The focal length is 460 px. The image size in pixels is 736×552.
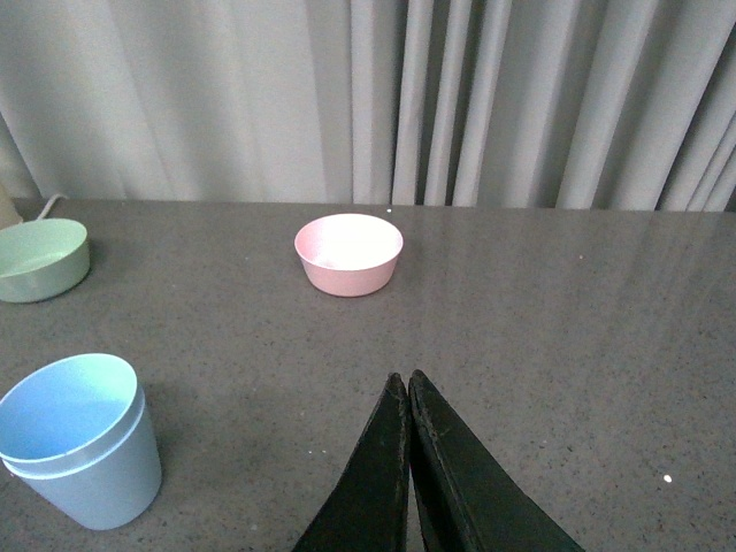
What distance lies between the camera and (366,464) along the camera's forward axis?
0.071 metres

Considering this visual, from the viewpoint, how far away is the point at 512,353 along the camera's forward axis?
1.411 ft

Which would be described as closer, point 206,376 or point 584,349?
point 206,376

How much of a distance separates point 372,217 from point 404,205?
0.488ft

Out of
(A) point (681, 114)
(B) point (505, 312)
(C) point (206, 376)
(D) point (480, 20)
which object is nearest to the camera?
(C) point (206, 376)

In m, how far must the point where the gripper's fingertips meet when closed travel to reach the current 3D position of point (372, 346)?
0.338

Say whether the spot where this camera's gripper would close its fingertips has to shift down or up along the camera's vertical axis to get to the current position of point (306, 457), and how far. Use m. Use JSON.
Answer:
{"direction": "down", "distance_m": 0.108}

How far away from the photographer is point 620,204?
0.679m

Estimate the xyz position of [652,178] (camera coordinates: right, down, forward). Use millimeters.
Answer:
(399, -144, 636)

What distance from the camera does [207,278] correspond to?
1.730ft

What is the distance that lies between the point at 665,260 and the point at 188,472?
580 millimetres

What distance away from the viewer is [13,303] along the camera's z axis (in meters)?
0.489

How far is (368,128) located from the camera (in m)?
0.608

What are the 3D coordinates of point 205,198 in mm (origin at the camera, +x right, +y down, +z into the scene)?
(-253, -129, 709)

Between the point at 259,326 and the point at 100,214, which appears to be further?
the point at 100,214

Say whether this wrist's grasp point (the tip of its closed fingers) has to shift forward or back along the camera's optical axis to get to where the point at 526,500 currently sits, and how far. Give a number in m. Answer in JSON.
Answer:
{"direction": "back", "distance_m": 0.036}

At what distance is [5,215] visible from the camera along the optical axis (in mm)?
573

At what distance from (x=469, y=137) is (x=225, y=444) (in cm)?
48.1

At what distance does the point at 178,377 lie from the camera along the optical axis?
403mm

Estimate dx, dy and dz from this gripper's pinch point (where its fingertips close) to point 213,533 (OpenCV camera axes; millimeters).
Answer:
(-108, 140, 192)

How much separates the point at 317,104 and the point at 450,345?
14.39 inches

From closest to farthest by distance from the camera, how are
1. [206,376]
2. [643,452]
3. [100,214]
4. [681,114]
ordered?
[643,452]
[206,376]
[681,114]
[100,214]

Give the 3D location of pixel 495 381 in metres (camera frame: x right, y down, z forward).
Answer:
(0.111, 0.088, 0.401)

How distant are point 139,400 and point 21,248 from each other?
1.341 feet

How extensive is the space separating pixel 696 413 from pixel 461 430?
1.307ft

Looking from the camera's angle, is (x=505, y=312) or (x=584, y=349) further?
(x=505, y=312)

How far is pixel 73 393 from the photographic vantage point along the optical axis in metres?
0.299
